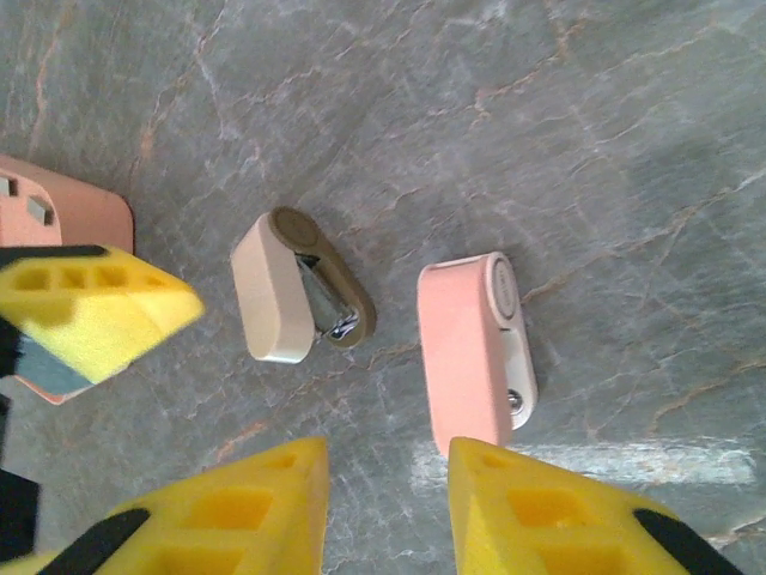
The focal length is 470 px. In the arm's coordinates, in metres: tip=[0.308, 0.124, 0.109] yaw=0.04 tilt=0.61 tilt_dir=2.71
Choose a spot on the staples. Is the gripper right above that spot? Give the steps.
Staples: pixel (40, 210)
Going straight down, the gripper lands at: (491, 369)
Error right in the image ≈ -0.324 m
Error up in the image ≈ 0.042 m
Image right, in the arm's axes = (cos(yaw), sin(yaw)) = (cos(0.04), sin(0.04)) = (0.999, 0.040)
Image up, in the arm's axes = (-sin(yaw), cos(yaw)) = (-0.040, 0.999)
Move = error right * image right + error up * image up = -0.324 * (0.999, 0.040) + 0.042 * (-0.040, 0.999) = (-0.325, 0.029) m
New position = tip + move = (0.308, 0.124) + (-0.325, 0.029) = (-0.017, 0.153) m
Distance to move = sqrt((-0.325)^2 + 0.029^2) = 0.326 m
Lined up (within 0.02 m)? 0.326 >= 0.02, so no
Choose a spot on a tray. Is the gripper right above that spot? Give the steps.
Tray: pixel (90, 216)
Going straight down, the gripper lands at: (491, 369)
Error right in the image ≈ -0.222 m
Error up in the image ≈ 0.041 m
Image right, in the arm's axes = (cos(yaw), sin(yaw)) = (cos(0.04), sin(0.04)) = (0.999, 0.040)
Image up, in the arm's axes = (-sin(yaw), cos(yaw)) = (-0.040, 0.999)
Move = error right * image right + error up * image up = -0.222 * (0.999, 0.040) + 0.041 * (-0.040, 0.999) = (-0.223, 0.032) m
New position = tip + move = (0.308, 0.124) + (-0.223, 0.032) = (0.085, 0.156) m
Distance to move = sqrt((-0.223)^2 + 0.032^2) = 0.225 m
Lined up (within 0.02 m)? 0.225 >= 0.02, so no
